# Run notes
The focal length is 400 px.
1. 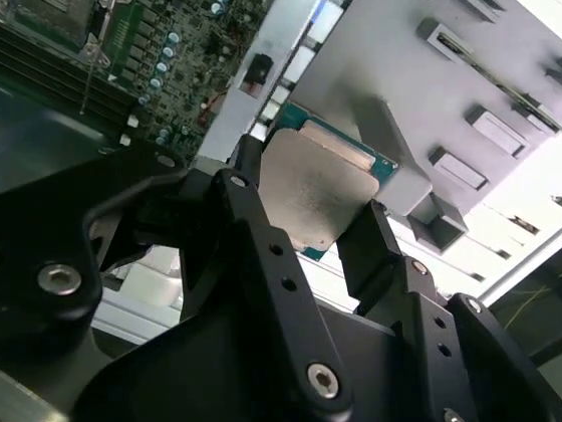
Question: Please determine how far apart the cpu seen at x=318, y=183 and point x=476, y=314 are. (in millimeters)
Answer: 64 millimeters

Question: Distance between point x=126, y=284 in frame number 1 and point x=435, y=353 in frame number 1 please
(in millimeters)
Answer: 217 millimeters

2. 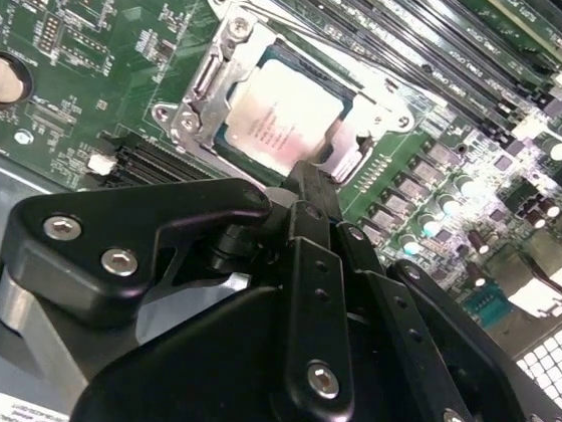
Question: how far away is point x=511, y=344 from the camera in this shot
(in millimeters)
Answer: 211 millimeters

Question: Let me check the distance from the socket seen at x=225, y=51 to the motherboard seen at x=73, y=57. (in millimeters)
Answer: 68 millimeters

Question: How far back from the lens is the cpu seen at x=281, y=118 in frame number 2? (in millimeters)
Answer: 174 millimeters

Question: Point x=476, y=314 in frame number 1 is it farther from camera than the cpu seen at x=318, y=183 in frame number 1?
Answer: No

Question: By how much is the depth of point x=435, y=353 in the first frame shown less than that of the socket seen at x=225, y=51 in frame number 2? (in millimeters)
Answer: 83 millimeters

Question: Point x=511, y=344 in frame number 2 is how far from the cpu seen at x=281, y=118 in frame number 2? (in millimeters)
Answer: 170 millimeters

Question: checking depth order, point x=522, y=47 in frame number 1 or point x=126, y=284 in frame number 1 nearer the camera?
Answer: Point x=126, y=284 in frame number 1

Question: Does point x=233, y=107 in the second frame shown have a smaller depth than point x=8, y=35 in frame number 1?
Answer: Yes

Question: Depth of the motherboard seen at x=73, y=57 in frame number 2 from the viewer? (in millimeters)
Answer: 171 millimeters

